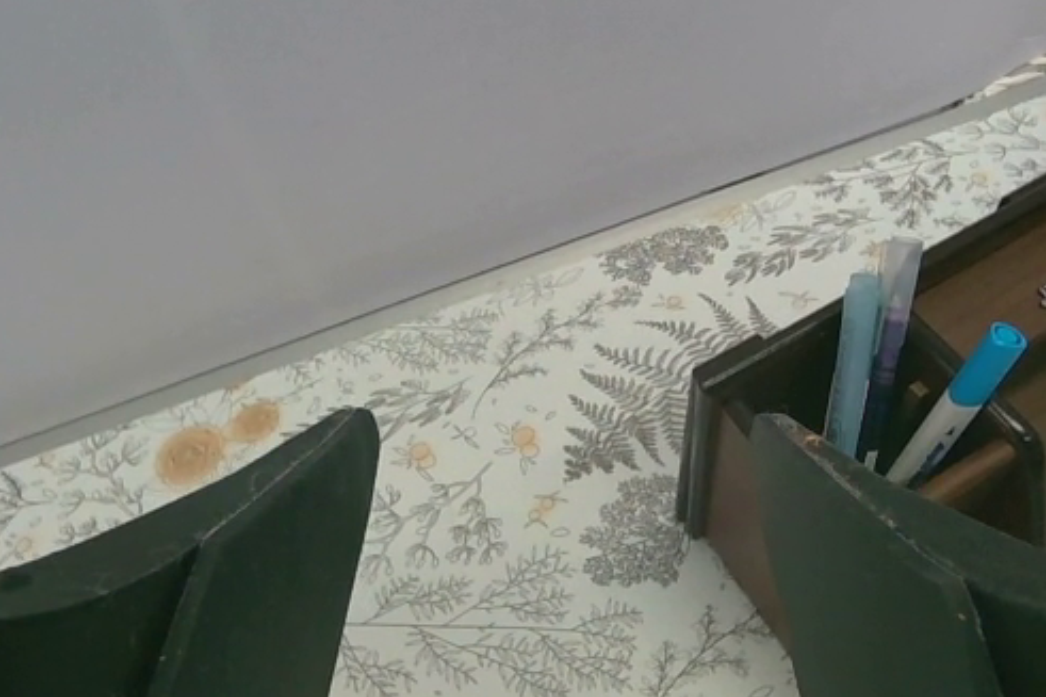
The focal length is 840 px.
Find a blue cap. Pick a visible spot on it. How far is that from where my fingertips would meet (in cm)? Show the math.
Where the fingertips would meet: pixel (561, 430), depth ~ 14.9 cm
Blue cap: pixel (1000, 348), depth ~ 26.8 cm
Forward = object depth - fingertip depth = 26.8 - 14.9 = 11.9 cm
Right of the fingertips ~ 14.1 cm
Down from the fingertips ~ -1.2 cm
Distance = sqrt(forward**2 + right**2 + down**2) = sqrt(11.9**2 + 14.1**2 + (-1.2)**2) = 18.5 cm
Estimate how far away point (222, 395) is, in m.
0.50
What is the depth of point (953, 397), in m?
0.29
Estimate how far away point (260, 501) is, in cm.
9.9
